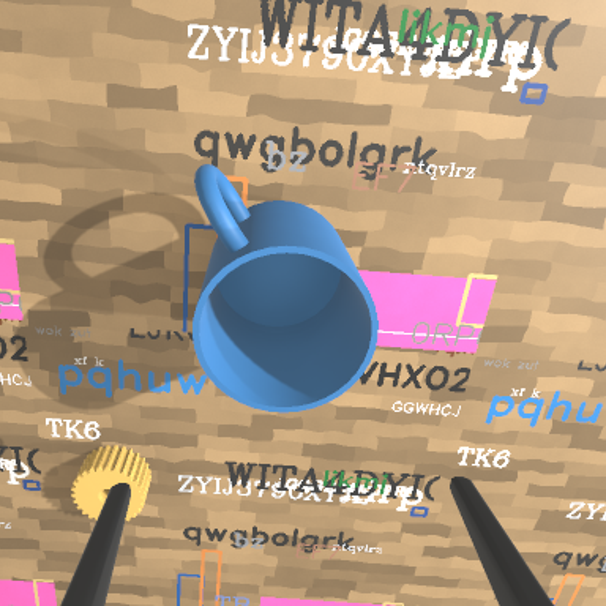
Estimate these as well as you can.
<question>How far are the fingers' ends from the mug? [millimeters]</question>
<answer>~167 millimetres</answer>
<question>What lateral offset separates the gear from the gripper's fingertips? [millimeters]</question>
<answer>110 millimetres left</answer>
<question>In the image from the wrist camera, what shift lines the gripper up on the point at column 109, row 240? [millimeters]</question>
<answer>96 millimetres left; 20 millimetres up</answer>
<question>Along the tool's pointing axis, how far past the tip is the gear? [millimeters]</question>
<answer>~143 millimetres</answer>
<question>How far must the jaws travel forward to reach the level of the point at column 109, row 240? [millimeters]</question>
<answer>~173 millimetres</answer>
